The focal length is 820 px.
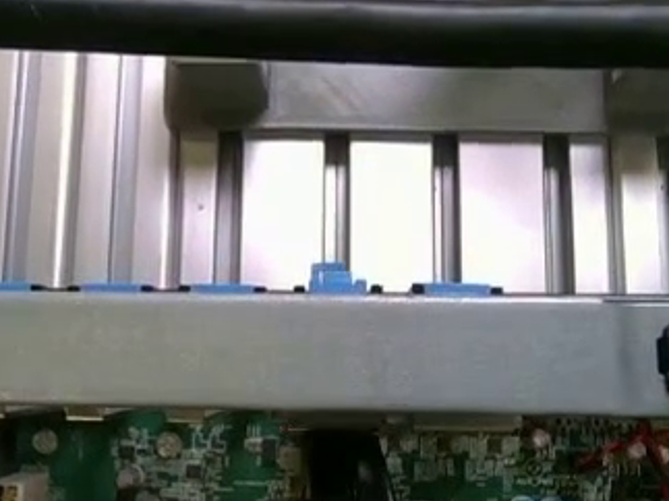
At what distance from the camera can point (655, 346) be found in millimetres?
119

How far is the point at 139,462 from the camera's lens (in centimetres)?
26.4

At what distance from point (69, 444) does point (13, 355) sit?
0.163m

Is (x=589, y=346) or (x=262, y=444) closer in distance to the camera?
(x=589, y=346)

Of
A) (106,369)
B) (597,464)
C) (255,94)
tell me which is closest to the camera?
(106,369)

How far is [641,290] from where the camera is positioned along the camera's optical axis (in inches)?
11.56

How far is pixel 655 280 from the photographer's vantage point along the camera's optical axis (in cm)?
29.3

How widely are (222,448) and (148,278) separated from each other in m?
0.066

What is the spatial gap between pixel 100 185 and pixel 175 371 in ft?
0.631

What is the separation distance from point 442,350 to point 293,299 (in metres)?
0.022

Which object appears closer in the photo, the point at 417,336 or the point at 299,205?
the point at 417,336

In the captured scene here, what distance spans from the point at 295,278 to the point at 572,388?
18.0cm

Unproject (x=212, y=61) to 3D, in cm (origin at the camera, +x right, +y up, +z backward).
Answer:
(-3.9, 6.1, -26.0)

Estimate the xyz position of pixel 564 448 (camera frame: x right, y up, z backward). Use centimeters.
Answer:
(7.2, -6.3, -26.3)

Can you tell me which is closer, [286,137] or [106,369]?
[106,369]

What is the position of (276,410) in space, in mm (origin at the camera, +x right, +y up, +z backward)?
(-8, -23, -116)

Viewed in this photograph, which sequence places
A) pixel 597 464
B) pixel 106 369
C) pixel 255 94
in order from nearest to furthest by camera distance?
pixel 106 369, pixel 597 464, pixel 255 94

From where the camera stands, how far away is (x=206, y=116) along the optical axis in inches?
11.56

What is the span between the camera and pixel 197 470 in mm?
262

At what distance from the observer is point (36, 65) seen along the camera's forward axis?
301 mm

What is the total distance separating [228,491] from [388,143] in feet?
0.439

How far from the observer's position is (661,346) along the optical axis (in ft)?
0.388

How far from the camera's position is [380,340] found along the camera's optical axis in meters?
0.117
